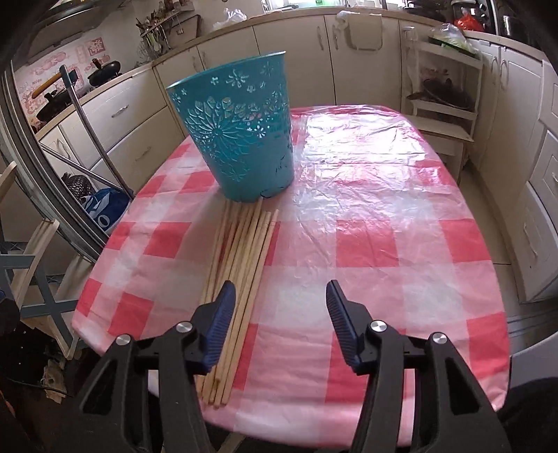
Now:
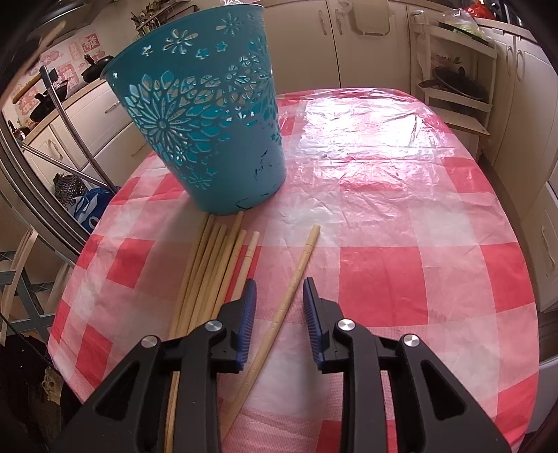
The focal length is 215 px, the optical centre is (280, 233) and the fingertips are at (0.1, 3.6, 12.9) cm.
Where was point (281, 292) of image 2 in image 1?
[297, 248]
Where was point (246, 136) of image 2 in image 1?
[272, 145]
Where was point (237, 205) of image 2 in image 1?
[261, 194]
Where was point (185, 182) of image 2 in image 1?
[222, 176]
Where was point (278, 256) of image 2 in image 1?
[293, 227]
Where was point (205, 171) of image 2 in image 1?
[242, 168]
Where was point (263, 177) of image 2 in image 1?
[281, 174]
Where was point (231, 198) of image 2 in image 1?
[257, 188]
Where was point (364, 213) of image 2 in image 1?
[352, 200]
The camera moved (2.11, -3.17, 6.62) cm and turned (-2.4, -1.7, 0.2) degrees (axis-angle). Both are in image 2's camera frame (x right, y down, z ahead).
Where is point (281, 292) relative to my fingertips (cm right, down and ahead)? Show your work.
Same point in image 1: (297, 248)
Lens distortion: small
Without the rotation = (297, 248) rotated by (2.4, 1.7, -0.2) degrees = (303, 239)
Parallax in y = 239 − 292 = -53 px
Pixels from centre = 239 − 233 = 6 px
Depth = (focal length × move down − pixels from centre × move ahead) ÷ parallax = (215 × (-3.17) − 6 × 6.62) ÷ (-53) = (-681.55 − 39.72) ÷ (-53) = -721.27 ÷ (-53) = 13.6 cm
Right of the camera = (x − centre x) × depth ÷ focal length = (281 − 280) × 13.6 ÷ 215 = 0.1 cm
Down from the camera = (y − centre y) × depth ÷ focal length = (292 − 233) × 13.6 ÷ 215 = 3.7 cm
Offset = (right, down, depth) − fingertips = (0.1, 3.7, 13.6) − (0.1, 3.6, 12.9) = (0.0, 0.1, 0.7) cm
Would closing now pinch that exact spot? maybe
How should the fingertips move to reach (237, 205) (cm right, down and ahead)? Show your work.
Same point in image 1: (261, 194)
Lens distortion: small
Without the rotation = (261, 194) rotated by (2.4, 1.7, -0.2) degrees = (267, 185)
Parallax in x = 267 − 237 = 30 px
Pixels from centre = 267 − 280 = -13 px
Depth = (focal length × move right − pixels from centre × move ahead) ÷ parallax = (215 × 2.11 − (-13) × 6.62) ÷ 30 = (453.65 − (-86.06)) ÷ 30 = 539.71 ÷ 30 = 18.0 cm
Right of the camera = (x − centre x) × depth ÷ focal length = (237 − 280) × 18.0 ÷ 215 = -3.6 cm
Down from the camera = (y − centre y) × depth ÷ focal length = (205 − 233) × 18.0 ÷ 215 = -2.3 cm
Offset = (right, down, depth) − fingertips = (-3.6, -2.3, 18.0) − (0.1, 3.6, 12.9) = (-3.7, -5.9, 5.1) cm
Would closing now pinch that exact spot? no
